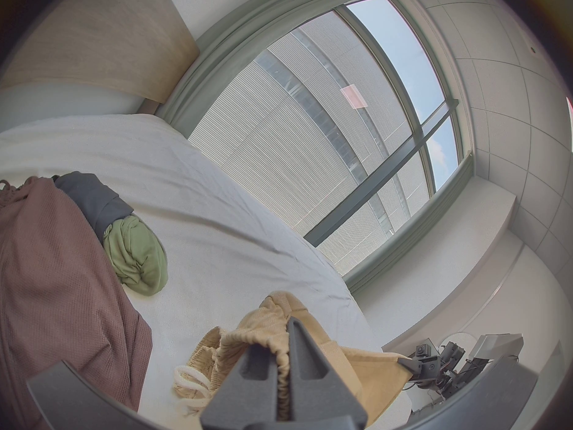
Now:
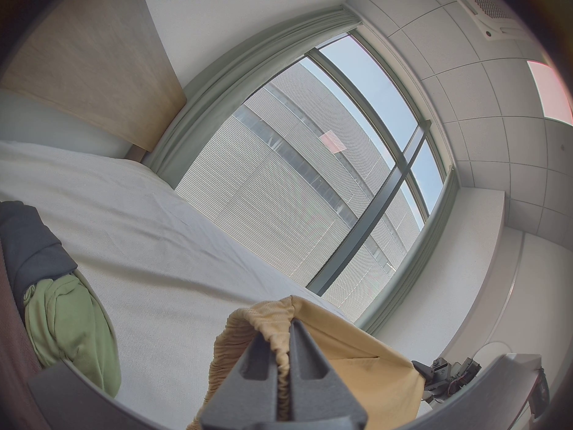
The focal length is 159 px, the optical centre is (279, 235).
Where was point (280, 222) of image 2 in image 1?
[288, 172]
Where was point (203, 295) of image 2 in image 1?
[217, 230]
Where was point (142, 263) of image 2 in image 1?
[173, 206]
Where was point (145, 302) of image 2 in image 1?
[178, 233]
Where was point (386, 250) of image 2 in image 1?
[392, 216]
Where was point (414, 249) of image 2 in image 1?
[416, 220]
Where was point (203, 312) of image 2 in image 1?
[217, 241]
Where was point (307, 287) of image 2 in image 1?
[305, 237]
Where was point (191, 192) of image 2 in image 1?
[203, 138]
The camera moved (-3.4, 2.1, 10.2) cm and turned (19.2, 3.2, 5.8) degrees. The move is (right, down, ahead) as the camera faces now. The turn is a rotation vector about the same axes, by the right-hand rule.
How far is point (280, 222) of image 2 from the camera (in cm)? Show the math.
Match in image 1: (288, 172)
Lens distortion: small
Corrected for the turn = (288, 172) rotated by (-19.2, -3.2, -5.8) degrees = (275, 228)
Disparity in y = 228 - 222 = 6 px, too small to triangulate
Estimated depth: about 120.8 cm
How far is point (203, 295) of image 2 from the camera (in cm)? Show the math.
Match in image 1: (217, 230)
Lens distortion: too large to triangulate
Estimated depth: about 31.0 cm
